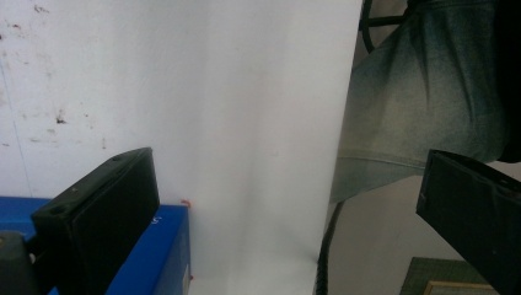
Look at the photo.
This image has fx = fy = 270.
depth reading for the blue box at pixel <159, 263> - 19.4 centimeters
